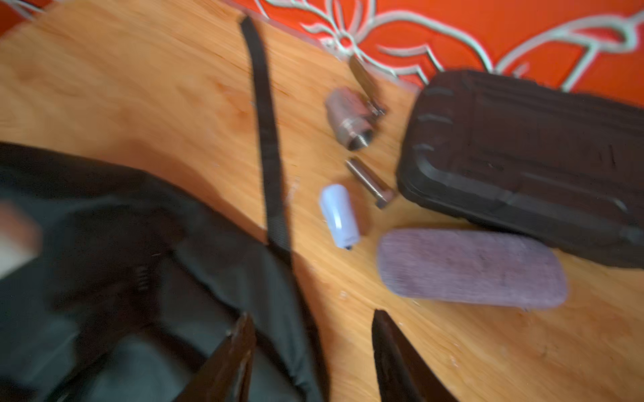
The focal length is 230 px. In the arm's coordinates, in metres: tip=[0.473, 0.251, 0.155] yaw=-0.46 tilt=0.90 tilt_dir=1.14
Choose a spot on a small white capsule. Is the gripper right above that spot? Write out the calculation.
Small white capsule: at (339, 216)
Spot straight below the gripper: (319, 312)
Gap right in the image ≈ 0.020 m
Gap up in the image ≈ 0.078 m
Image right, in the arm's axes = (cos(yaw), sin(yaw)) = (cos(-0.46), sin(-0.46)) = (0.896, -0.444)
Image up, in the arm's axes = (-sin(yaw), cos(yaw)) = (0.444, 0.896)
Move = gap right × image right + gap up × image up = 0.020 × (0.896, -0.444) + 0.078 × (0.444, 0.896) = (0.053, 0.061) m
Goal = tip + move = (0.473, 0.251) + (0.053, 0.061) = (0.526, 0.312) m
Distance to move = √(0.053² + 0.061²) = 0.081 m
Lined up (within 0.02 m)? 0.081 ≥ 0.02, so no
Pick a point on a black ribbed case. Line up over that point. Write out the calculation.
Black ribbed case: at (523, 156)
Spot straight below the gripper: (319, 312)
Gap right in the image ≈ 0.178 m
Gap up in the image ≈ 0.115 m
Image right, in the arm's axes = (cos(yaw), sin(yaw)) = (cos(-0.46), sin(-0.46)) = (0.896, -0.444)
Image up, in the arm's axes = (-sin(yaw), cos(yaw)) = (0.444, 0.896)
Move = gap right × image right + gap up × image up = 0.178 × (0.896, -0.444) + 0.115 × (0.444, 0.896) = (0.211, 0.024) m
Goal = tip + move = (0.473, 0.251) + (0.211, 0.024) = (0.684, 0.275) m
Distance to move = √(0.211² + 0.024²) = 0.212 m
Lined up to begin with (within 0.02 m)? 0.212 ≥ 0.02, so no
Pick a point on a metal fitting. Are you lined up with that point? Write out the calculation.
Metal fitting: at (350, 117)
Spot straight below the gripper: (319, 312)
Gap right in the image ≈ 0.036 m
Gap up in the image ≈ 0.180 m
Image right, in the arm's axes = (cos(yaw), sin(yaw)) = (cos(-0.46), sin(-0.46)) = (0.896, -0.444)
Image up, in the arm's axes = (-sin(yaw), cos(yaw)) = (0.444, 0.896)
Move = gap right × image right + gap up × image up = 0.036 × (0.896, -0.444) + 0.180 × (0.444, 0.896) = (0.112, 0.145) m
Goal = tip + move = (0.473, 0.251) + (0.112, 0.145) = (0.585, 0.396) m
Distance to move = √(0.112² + 0.145²) = 0.183 m
Lined up (within 0.02 m)? 0.183 ≥ 0.02, so no
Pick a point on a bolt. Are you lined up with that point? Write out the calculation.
Bolt: at (369, 182)
Spot straight below the gripper: (319, 312)
Gap right in the image ≈ 0.056 m
Gap up in the image ≈ 0.121 m
Image right, in the arm's axes = (cos(yaw), sin(yaw)) = (cos(-0.46), sin(-0.46)) = (0.896, -0.444)
Image up, in the arm's axes = (-sin(yaw), cos(yaw)) = (0.444, 0.896)
Move = gap right × image right + gap up × image up = 0.056 × (0.896, -0.444) + 0.121 × (0.444, 0.896) = (0.104, 0.084) m
Goal = tip + move = (0.473, 0.251) + (0.104, 0.084) = (0.577, 0.335) m
Distance to move = √(0.104² + 0.084²) = 0.134 m
Lined up (within 0.02 m)? 0.134 ≥ 0.02, so no
